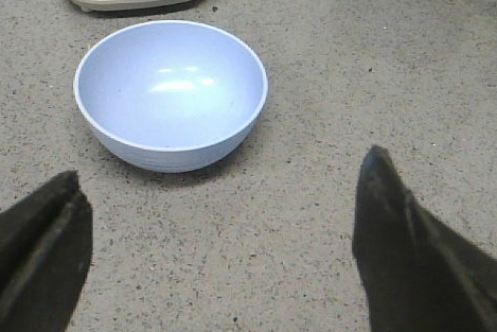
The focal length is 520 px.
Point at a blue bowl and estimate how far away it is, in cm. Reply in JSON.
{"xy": [172, 92], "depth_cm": 40.9}
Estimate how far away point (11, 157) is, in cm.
36.7
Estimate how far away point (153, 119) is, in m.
0.39
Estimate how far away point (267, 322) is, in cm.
29.8
